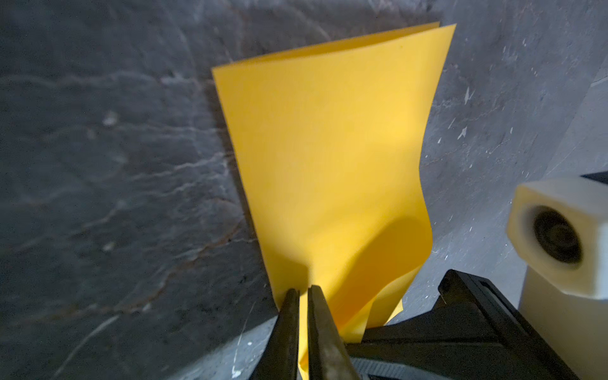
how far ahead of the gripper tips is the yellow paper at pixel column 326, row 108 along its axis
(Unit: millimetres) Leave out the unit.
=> 9
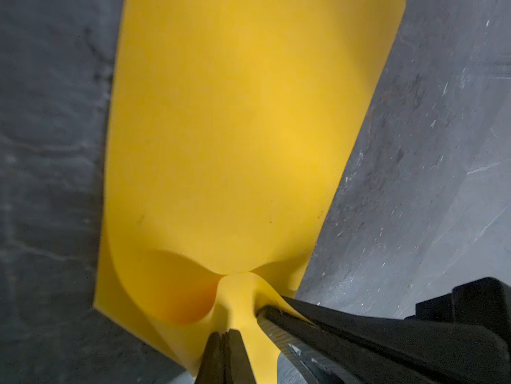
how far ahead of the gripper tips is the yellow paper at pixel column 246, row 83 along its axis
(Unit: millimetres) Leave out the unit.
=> 7
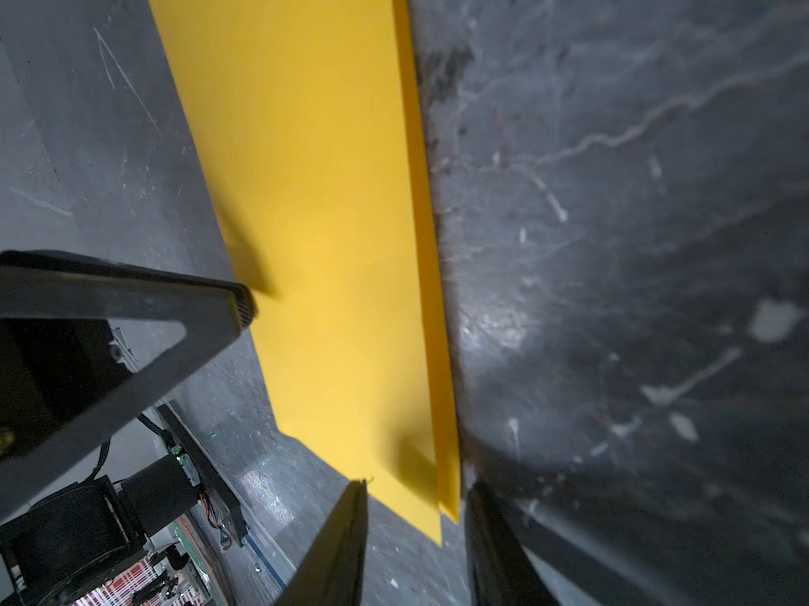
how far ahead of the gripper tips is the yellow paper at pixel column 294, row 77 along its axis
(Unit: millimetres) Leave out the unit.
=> 32
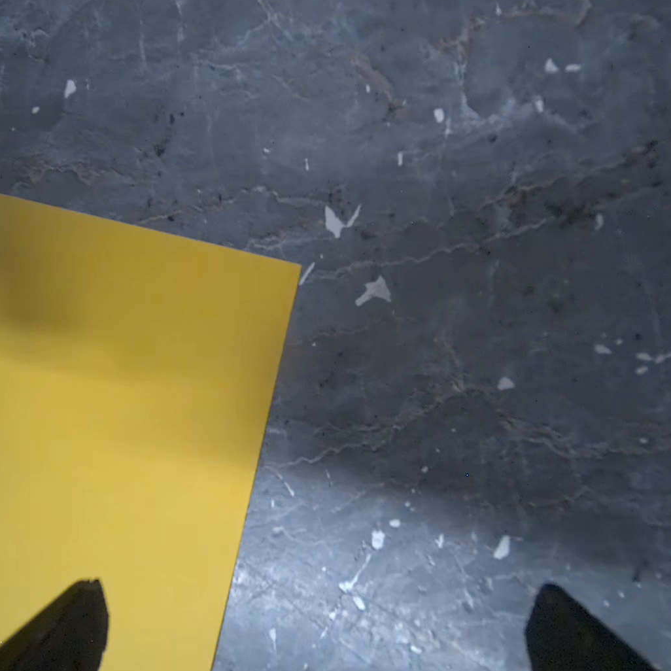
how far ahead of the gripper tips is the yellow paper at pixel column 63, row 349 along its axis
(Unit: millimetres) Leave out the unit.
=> 87
